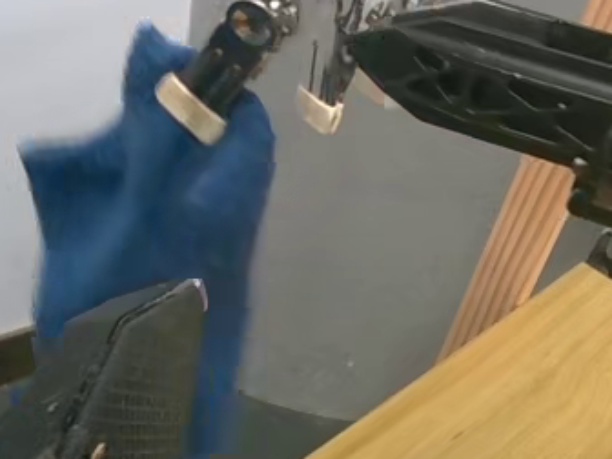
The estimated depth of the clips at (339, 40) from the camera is 19.6 cm.
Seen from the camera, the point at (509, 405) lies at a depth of 43.4 cm.
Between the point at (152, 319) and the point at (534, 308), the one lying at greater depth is the point at (534, 308).
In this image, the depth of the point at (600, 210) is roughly 17.8 cm.
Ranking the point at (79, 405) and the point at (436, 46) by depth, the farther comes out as the point at (436, 46).
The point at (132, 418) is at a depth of 7.9 cm.
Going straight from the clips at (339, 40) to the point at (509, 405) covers 31.0 cm.
